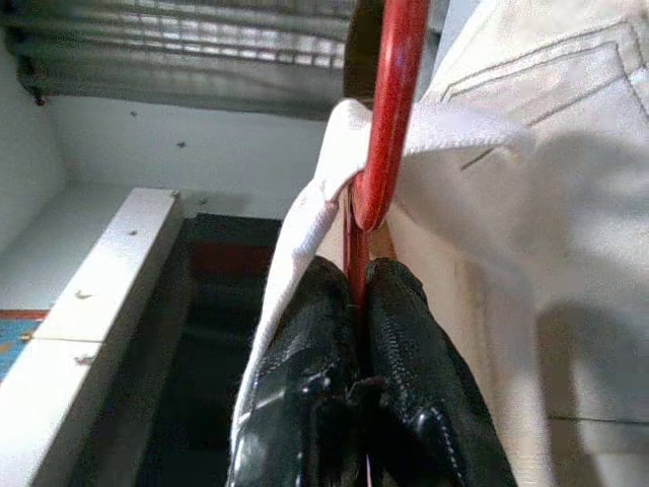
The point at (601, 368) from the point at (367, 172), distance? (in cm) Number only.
9.0
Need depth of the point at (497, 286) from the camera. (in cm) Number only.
11.7
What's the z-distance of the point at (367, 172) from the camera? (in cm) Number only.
6.3
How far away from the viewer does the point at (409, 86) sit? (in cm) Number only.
5.4
